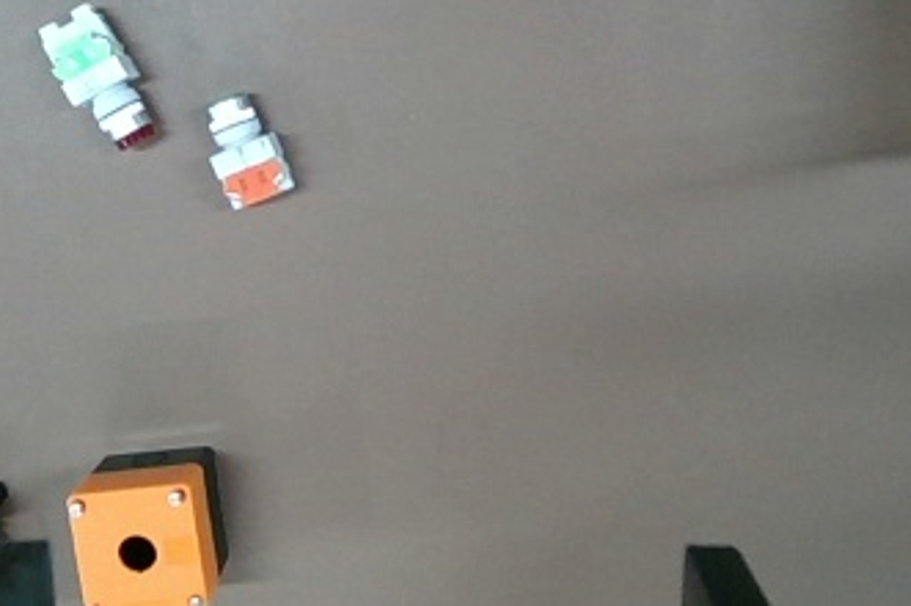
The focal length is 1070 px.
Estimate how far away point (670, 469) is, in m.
0.662
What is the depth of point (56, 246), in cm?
64.7
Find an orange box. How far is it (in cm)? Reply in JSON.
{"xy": [147, 521], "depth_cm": 60.3}
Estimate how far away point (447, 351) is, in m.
0.653
